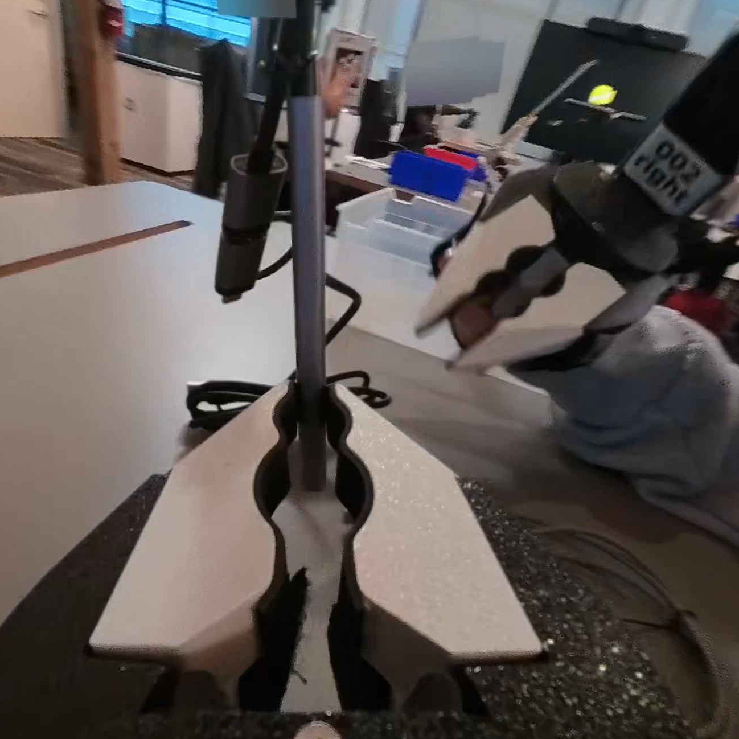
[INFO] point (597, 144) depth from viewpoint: 4.52 metres
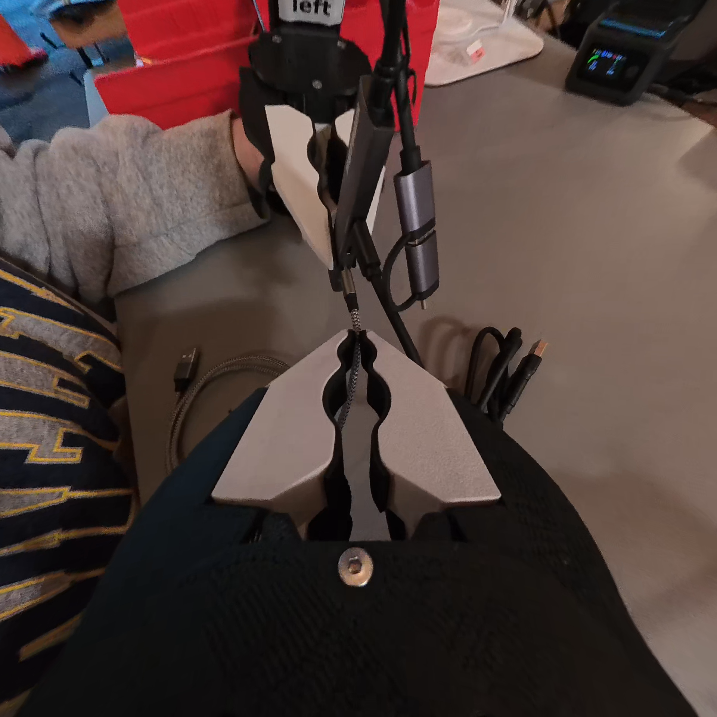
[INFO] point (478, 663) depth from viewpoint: 0.04 metres
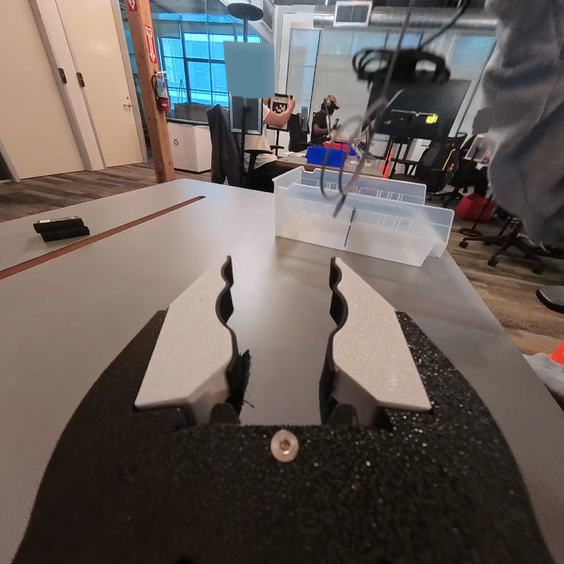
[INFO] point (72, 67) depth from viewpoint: 3.07 metres
